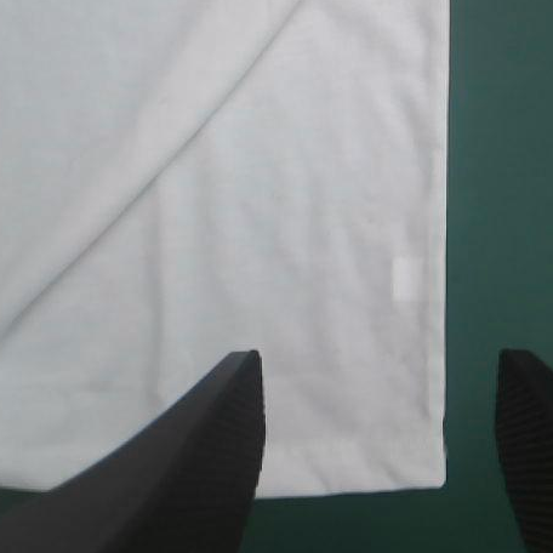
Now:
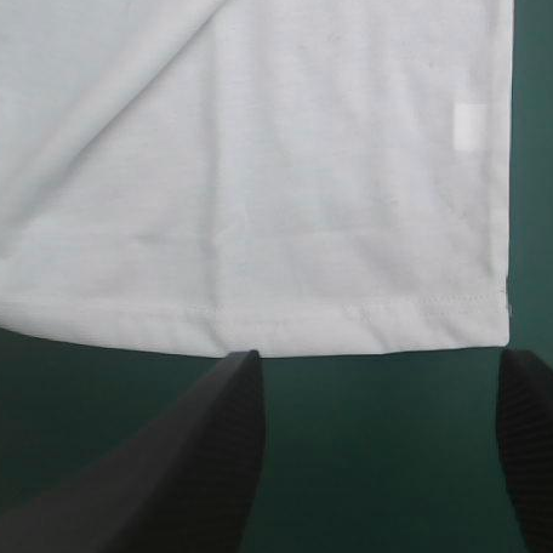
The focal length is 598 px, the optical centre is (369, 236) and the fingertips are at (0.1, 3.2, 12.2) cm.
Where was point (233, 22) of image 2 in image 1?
[177, 181]
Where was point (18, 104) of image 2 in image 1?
out of view
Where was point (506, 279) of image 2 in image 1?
[442, 423]
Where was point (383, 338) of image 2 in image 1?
[326, 480]
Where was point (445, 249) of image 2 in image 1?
[385, 393]
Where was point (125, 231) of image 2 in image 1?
[71, 381]
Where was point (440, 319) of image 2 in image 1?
[381, 460]
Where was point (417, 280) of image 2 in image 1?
[358, 422]
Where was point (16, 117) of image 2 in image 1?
out of view
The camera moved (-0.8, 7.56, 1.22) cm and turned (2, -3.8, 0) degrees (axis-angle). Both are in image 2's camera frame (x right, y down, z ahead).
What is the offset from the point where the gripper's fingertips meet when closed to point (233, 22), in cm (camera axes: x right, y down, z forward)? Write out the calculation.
Match in image 1: (177, 181)
Lens distortion: small
With the camera's turn undone = (177, 181) rotated by (-2, 3.8, 0) degrees = (220, 203)
Shift in y = 203 - 22 = 181 px
Pixels from centre = 203 - 236 = -33 px
Depth = (focal length * move down - pixels from centre * move ahead) / shift = (598 * 7.56 - (-33) * 1.22) / 181 = (4520.88 - (-40.26)) / 181 = 4561.14 / 181 = 25.2 cm
Right of the camera = (x - centre x) * depth / focal length = (233 - 369) * 25.2 / 598 = -5.7 cm
Down from the camera = (y - centre y) * depth / focal length = (22 - 236) * 25.2 / 598 = -9.0 cm
Offset = (right, down, depth) - fingertips = (-5.7, -9.0, 25.2) - (0.1, 3.2, 12.2) = (-5.8, -12.2, 13.0) cm
Between the fingers? no
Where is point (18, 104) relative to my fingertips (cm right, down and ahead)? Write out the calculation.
Match in image 1: out of view, so can't triangulate
Depth ≈ 25.8 cm
Right of the camera ≈ -15.0 cm
Down from the camera ≈ -5.6 cm
Offset = (right, down, depth) - fingertips = (-15.0, -5.6, 25.8) - (0.1, 3.2, 12.2) = (-15.1, -8.8, 13.6) cm
Between the fingers? no
